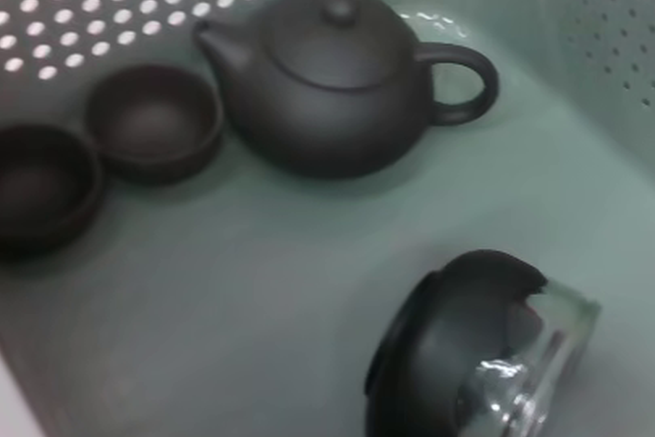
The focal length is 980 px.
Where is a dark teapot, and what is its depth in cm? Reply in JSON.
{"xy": [325, 75], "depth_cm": 34.2}
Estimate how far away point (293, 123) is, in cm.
34.7
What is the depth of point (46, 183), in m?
0.35
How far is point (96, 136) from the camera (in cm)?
35.2
